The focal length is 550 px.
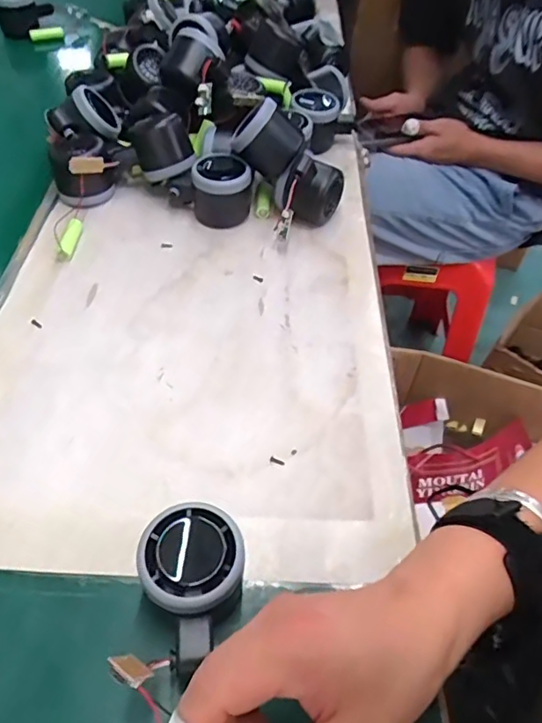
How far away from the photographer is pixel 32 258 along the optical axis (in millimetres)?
503

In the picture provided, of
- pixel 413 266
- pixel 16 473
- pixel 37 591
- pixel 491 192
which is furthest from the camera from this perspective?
pixel 413 266

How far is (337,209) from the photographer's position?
0.60 meters

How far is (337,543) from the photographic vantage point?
35.8 cm

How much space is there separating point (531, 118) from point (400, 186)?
0.22 metres

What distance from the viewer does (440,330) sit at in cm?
153.3

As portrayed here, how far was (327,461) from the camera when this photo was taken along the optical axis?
39.6cm

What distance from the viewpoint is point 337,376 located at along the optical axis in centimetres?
45.4

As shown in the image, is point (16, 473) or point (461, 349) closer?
point (16, 473)

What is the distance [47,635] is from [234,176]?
1.370ft

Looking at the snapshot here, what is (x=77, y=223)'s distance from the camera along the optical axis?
0.54m

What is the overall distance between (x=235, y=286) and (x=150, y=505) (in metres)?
0.23

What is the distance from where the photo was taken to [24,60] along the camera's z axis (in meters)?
0.86

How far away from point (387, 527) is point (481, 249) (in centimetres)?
74.5

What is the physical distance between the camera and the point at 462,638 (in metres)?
0.23

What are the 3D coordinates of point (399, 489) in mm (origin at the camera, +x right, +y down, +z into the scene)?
(89, 89, 381)

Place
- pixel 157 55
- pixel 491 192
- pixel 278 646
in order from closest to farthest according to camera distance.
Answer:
pixel 278 646, pixel 157 55, pixel 491 192

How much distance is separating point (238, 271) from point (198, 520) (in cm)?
28.4

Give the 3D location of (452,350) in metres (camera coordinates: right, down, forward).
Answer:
(0.431, -0.026, 1.298)

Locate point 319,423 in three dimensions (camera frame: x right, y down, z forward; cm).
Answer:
(3.8, 4.8, 42.1)

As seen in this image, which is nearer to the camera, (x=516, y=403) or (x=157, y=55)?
(x=157, y=55)

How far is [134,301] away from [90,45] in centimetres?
61.2

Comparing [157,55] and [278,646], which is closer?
[278,646]
